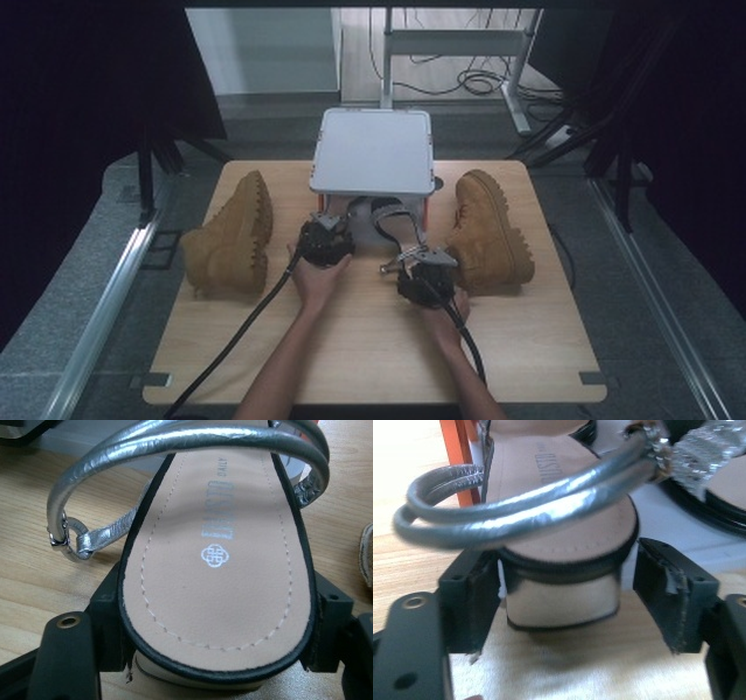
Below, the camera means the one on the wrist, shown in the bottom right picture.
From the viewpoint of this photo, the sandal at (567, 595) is 8.2 centimetres away.
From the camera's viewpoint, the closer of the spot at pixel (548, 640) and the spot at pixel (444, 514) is the spot at pixel (444, 514).
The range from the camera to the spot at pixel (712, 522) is 15.5 centimetres.
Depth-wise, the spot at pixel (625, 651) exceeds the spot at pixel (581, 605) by 3.6 centimetres.
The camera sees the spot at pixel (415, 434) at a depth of 21.8 centimetres.
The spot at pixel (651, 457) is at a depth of 8.2 centimetres.
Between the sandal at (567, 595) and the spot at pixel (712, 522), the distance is 12.1 centimetres.
